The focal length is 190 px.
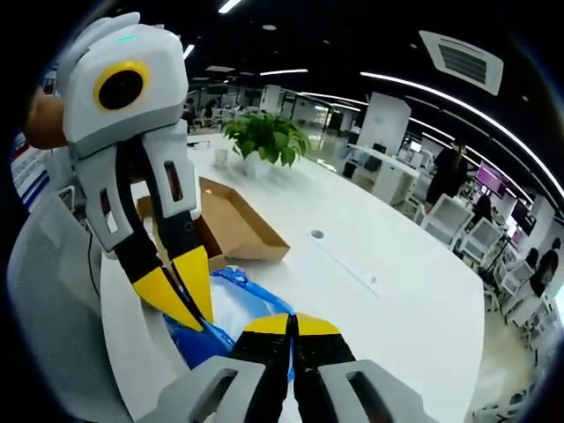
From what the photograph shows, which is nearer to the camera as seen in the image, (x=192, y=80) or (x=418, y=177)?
(x=418, y=177)

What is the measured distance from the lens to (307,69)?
3.942 metres

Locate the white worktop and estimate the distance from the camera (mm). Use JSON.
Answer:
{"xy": [370, 264], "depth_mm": 486}

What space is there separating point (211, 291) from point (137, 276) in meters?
0.054

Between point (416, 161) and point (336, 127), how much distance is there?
2781 mm

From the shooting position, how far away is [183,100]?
7.5 cm

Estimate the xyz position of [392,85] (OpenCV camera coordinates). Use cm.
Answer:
(271.9, -376.4, 337.1)

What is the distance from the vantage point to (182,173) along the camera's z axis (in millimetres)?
95

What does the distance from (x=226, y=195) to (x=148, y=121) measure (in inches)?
20.11

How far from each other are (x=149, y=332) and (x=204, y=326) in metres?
0.256

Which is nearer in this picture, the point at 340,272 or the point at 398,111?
the point at 340,272

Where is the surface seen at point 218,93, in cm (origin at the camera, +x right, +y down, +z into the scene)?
(-245.1, -452.5, 483.3)

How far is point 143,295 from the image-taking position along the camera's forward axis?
73 millimetres

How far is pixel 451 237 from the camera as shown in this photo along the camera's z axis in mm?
1448

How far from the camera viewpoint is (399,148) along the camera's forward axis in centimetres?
452.6

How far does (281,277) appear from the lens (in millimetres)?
395

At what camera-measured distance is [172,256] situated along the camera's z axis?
3.50 inches
